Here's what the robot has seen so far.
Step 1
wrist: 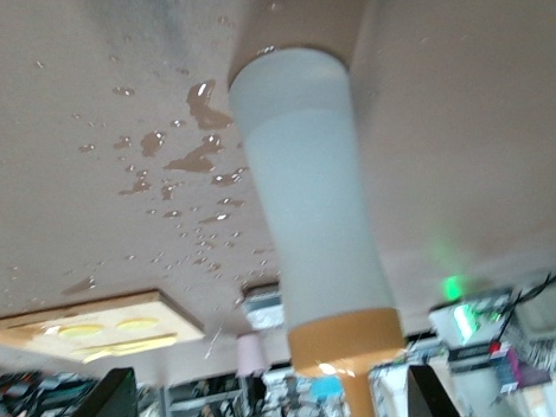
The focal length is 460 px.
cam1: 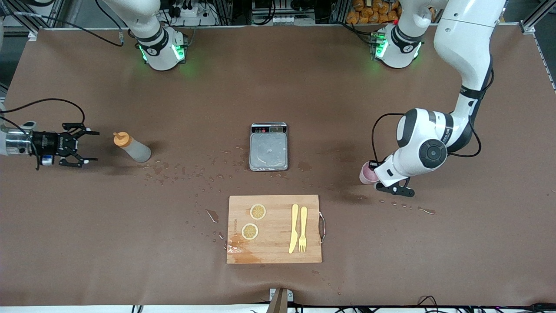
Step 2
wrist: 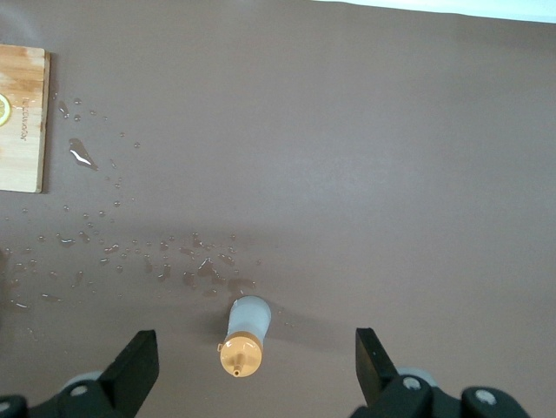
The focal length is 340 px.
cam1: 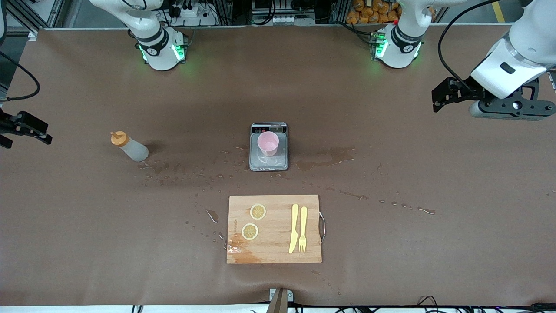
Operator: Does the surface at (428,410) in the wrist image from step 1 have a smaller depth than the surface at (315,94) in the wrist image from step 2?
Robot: Yep.
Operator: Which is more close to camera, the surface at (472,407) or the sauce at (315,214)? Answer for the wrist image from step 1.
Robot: The sauce at (315,214).
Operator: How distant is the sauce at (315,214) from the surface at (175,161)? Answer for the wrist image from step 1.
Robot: 15.4 cm.
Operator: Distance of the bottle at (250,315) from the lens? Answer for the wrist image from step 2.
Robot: 50.2 cm.
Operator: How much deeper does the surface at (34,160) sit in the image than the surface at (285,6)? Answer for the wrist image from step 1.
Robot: 8.0 cm.
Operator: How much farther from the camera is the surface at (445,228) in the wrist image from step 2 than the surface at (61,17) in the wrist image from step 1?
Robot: 38.2 cm.
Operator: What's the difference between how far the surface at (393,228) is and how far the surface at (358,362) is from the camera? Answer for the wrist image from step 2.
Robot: 44.0 cm.
